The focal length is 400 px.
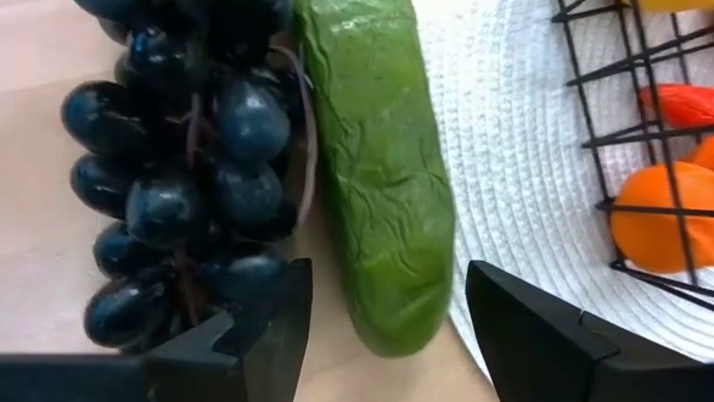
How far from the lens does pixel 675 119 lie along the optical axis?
0.521 ft

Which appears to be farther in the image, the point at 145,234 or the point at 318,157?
the point at 318,157

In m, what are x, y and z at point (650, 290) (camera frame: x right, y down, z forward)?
(0.127, 0.039, 0.167)

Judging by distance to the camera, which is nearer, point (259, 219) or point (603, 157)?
point (259, 219)

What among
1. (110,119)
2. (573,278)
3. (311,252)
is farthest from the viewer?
(573,278)

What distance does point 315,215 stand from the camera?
0.133 metres

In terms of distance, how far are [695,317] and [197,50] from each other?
0.223 metres

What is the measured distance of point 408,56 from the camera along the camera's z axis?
0.352 feet

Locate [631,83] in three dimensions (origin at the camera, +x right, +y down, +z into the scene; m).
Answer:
(0.115, -0.049, 0.163)

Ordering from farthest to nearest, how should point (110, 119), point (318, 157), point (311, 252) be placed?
point (311, 252)
point (318, 157)
point (110, 119)

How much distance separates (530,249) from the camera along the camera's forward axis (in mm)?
153

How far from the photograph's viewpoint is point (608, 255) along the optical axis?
16.2 cm

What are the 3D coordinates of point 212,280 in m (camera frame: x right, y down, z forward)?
(-0.038, 0.021, 0.104)

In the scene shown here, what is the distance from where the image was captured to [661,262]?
14.1 cm

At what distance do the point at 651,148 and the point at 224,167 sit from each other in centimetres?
17.1

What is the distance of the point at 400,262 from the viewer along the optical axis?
0.107 meters

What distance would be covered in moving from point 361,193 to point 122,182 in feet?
0.190

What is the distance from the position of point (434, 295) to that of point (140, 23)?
0.096 metres

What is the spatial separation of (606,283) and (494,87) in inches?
3.70

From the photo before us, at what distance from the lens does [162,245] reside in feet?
0.302

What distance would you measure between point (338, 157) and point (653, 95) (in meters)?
0.127

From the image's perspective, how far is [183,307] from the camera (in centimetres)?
10.7

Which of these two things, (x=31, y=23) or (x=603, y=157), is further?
(x=603, y=157)
